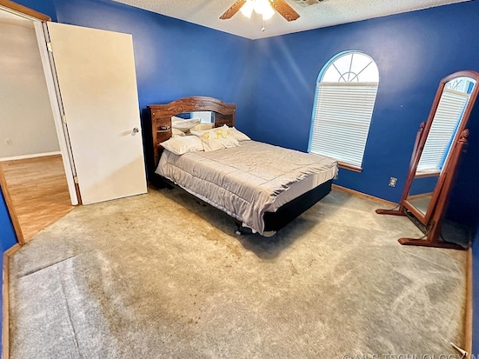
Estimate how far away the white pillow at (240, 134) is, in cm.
385.7
